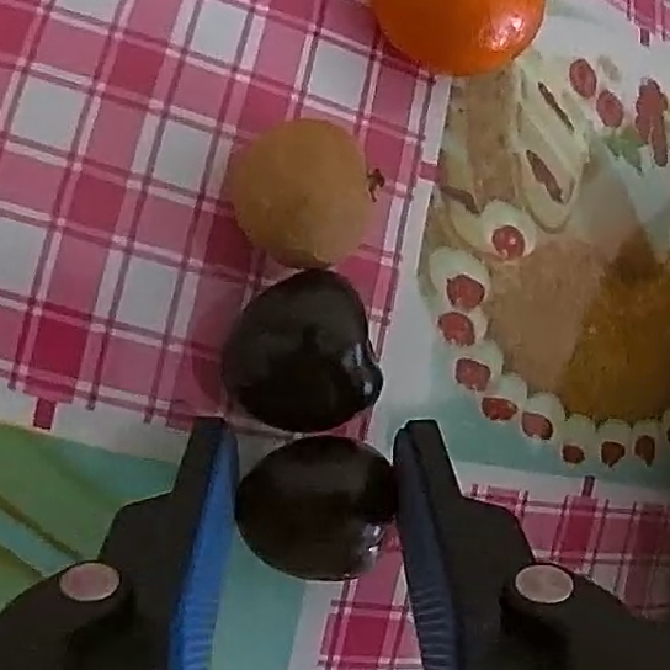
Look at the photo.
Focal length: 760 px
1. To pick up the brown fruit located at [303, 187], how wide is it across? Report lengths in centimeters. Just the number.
2.5
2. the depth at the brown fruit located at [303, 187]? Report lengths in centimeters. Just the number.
12.7
